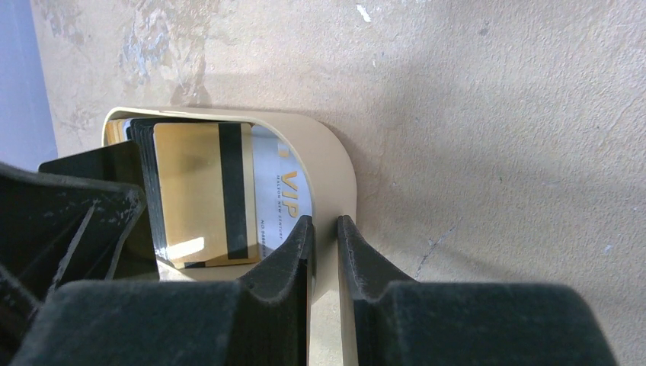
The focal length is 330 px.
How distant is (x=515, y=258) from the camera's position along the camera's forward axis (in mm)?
134

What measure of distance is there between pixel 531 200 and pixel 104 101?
0.353 metres

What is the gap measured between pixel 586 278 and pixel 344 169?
0.104m

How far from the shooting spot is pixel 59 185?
4.67 inches

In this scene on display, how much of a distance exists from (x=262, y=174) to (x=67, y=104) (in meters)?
0.312

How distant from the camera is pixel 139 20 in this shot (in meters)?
0.249

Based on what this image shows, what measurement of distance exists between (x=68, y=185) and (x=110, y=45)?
21.9cm

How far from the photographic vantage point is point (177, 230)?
0.646ft

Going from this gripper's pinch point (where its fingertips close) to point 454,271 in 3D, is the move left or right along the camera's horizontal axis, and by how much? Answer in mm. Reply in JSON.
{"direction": "right", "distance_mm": 59}

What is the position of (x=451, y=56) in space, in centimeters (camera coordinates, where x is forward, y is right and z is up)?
(13.2, 4.9, 5.3)

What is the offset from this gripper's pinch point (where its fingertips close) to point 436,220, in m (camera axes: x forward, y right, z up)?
(0.000, 0.050, 0.001)

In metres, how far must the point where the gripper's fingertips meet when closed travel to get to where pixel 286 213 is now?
0.044

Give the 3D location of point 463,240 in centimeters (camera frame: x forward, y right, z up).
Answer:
(14.5, 5.9, -2.3)

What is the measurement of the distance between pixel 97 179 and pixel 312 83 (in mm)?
111

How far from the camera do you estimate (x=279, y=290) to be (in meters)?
0.069

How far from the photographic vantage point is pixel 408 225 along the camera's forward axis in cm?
15.8

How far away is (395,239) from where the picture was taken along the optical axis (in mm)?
164

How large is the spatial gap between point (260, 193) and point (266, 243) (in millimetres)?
32

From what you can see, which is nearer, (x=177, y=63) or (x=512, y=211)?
(x=512, y=211)

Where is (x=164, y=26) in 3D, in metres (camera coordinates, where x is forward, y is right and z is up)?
(0.233, -0.118, 0.116)

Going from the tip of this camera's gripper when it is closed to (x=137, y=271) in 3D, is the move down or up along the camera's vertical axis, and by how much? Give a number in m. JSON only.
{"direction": "down", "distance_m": 0.027}

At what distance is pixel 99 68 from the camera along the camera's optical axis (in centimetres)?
30.0

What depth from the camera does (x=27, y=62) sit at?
0.404 metres

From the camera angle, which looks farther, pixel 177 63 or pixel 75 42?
pixel 75 42

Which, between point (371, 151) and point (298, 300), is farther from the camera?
point (371, 151)

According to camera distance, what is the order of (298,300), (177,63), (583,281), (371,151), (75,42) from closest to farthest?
(298,300)
(583,281)
(371,151)
(177,63)
(75,42)

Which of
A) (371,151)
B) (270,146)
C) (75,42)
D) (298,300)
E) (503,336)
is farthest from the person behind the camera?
(75,42)
